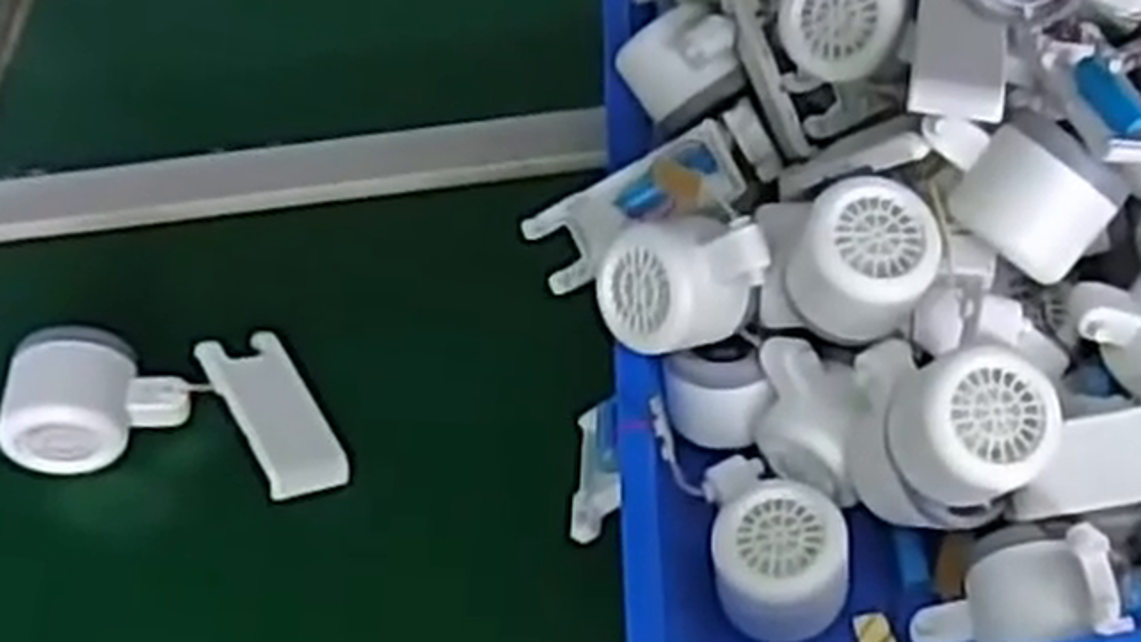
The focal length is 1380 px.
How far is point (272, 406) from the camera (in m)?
0.688
